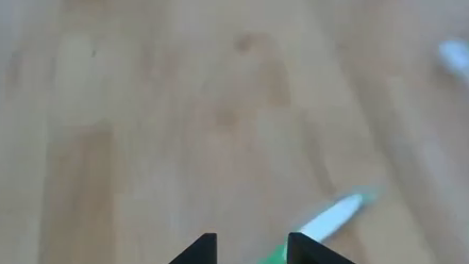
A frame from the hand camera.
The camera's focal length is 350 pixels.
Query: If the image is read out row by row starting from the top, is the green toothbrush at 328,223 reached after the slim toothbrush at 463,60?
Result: Yes.
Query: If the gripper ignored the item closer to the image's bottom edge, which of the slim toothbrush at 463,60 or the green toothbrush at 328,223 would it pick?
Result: The slim toothbrush.
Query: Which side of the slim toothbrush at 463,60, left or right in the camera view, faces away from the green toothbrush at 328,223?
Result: Right.
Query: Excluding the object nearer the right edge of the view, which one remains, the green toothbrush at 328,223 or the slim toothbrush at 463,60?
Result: The green toothbrush.
